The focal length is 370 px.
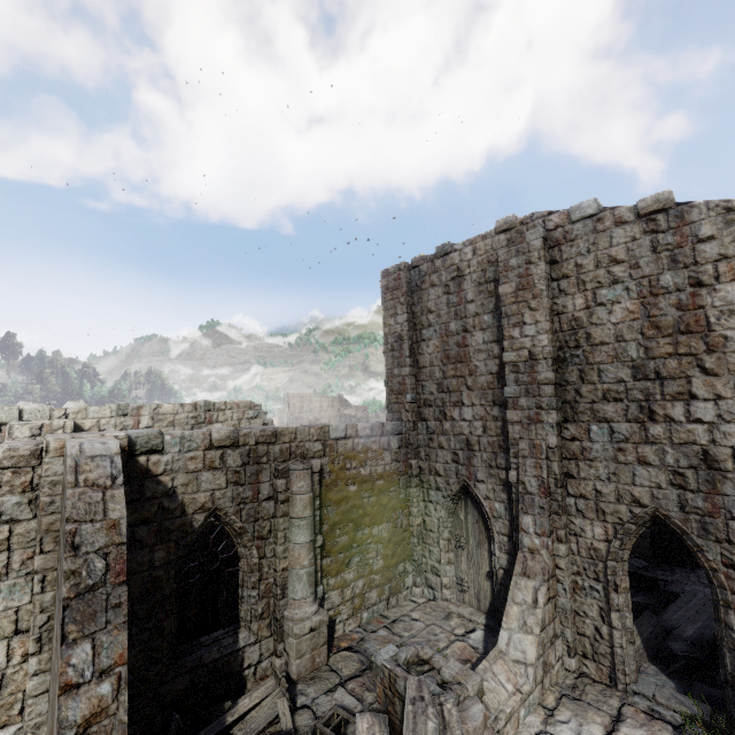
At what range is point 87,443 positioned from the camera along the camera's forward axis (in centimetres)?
615

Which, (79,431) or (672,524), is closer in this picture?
(672,524)

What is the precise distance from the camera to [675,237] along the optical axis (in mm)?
8156

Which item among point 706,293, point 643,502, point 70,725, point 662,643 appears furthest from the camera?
point 662,643

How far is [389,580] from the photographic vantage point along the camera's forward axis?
12.1 metres

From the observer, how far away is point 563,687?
8484mm

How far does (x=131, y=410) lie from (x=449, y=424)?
1003 centimetres

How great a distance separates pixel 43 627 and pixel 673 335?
1353 centimetres

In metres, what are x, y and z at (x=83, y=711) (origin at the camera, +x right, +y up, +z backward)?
(-3.45, -4.18, -4.46)

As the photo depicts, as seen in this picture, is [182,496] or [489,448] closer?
[182,496]

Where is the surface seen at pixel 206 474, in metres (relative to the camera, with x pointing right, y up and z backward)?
(-3.79, -2.52, -8.62)

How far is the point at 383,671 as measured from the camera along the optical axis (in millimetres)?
6340

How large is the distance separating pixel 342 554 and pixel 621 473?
7738 mm

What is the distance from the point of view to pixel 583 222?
956 cm

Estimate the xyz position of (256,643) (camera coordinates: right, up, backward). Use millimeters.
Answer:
(-2716, -6770, -9008)

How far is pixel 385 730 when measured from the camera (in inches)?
205

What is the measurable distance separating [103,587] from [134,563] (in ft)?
9.65

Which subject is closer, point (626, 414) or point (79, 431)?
point (626, 414)

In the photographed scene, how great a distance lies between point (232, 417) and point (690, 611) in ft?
49.4

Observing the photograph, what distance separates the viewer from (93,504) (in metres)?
5.42

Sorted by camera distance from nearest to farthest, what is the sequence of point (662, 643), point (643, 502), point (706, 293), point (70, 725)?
point (70, 725)
point (706, 293)
point (643, 502)
point (662, 643)

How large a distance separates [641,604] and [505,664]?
5976mm

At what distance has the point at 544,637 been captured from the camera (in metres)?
8.52
